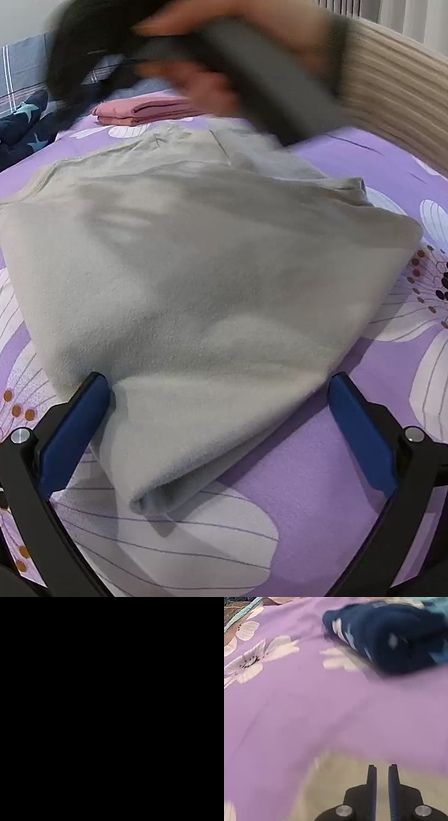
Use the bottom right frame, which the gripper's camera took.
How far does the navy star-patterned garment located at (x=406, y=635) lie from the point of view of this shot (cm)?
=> 23.7
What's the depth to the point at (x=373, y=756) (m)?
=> 0.192
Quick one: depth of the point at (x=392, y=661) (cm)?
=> 25.2
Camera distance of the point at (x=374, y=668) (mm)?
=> 285
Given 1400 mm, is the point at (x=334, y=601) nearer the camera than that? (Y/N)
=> Y.
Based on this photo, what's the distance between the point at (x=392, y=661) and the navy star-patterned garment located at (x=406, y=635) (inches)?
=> 1.5
